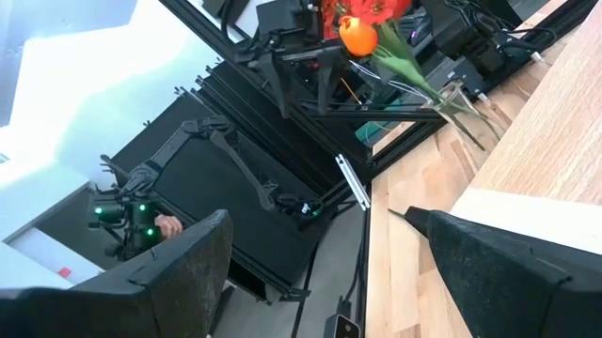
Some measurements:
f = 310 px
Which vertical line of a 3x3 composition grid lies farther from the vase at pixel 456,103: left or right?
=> Left
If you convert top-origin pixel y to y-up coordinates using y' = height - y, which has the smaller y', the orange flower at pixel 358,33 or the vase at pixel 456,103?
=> The vase
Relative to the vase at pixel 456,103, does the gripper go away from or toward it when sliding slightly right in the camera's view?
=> Toward
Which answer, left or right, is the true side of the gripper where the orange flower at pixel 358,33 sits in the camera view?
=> Right
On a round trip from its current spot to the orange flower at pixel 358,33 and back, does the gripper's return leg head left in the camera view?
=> Yes
